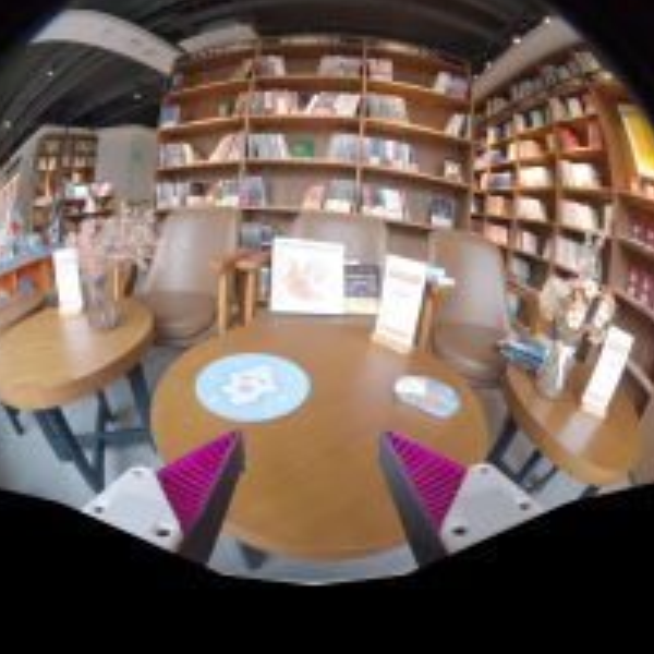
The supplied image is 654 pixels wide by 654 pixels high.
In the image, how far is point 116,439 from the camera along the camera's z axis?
72.0cm

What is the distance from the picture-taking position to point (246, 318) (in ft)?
3.607

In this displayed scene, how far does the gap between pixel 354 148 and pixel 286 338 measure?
1732mm

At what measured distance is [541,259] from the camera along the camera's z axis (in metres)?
2.309

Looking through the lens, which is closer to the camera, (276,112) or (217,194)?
(276,112)

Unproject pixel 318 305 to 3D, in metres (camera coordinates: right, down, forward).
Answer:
(-0.031, -0.083, 1.109)

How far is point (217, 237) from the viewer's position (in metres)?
1.240

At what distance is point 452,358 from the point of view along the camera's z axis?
910 mm

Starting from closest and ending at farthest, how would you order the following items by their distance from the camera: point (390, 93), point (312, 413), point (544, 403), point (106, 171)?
point (312, 413), point (544, 403), point (390, 93), point (106, 171)

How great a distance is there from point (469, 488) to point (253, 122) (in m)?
2.423

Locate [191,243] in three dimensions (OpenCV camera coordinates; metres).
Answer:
(-0.653, -0.406, 1.236)

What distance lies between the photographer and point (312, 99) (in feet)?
5.179

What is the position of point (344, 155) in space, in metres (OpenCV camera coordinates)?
(0.143, -1.236, 1.798)

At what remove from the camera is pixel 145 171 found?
14.557 feet

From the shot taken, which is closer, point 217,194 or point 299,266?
point 299,266

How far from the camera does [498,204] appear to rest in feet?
9.458

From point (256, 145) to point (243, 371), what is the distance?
1.944 meters

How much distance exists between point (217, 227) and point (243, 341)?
86.0 cm

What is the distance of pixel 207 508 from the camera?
0.273 ft

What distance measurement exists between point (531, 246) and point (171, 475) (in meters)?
3.251

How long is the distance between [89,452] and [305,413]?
93.7 centimetres

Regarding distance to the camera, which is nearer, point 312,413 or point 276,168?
point 312,413

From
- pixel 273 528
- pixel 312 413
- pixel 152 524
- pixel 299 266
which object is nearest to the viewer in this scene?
pixel 152 524
